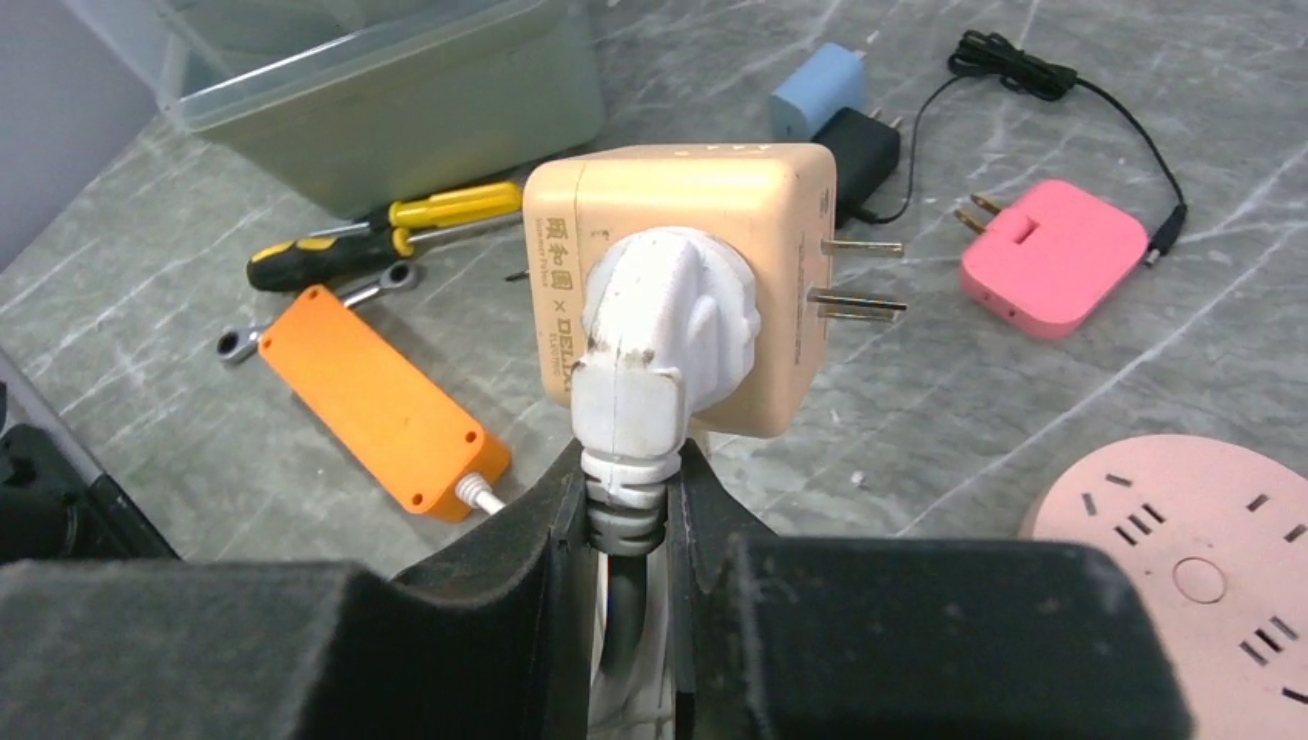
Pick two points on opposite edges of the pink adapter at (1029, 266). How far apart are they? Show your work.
Actual size ≈ 6.8 cm
Edge pixels: (999, 317), (1076, 188)
Size in pixels = √((1076 - 999)² + (317 - 188)²) = 150 px
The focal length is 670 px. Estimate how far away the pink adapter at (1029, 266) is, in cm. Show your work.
Distance from the camera = focal length · actual size / size in pixels = 670 · 6.8 / 150 = 30.4 cm
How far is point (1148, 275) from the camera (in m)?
0.29
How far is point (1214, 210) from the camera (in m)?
0.29
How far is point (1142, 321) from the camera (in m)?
0.28
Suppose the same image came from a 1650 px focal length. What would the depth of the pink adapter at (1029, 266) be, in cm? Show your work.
Distance from the camera = focal length · actual size / size in pixels = 1650 · 6.8 / 150 = 74.8 cm
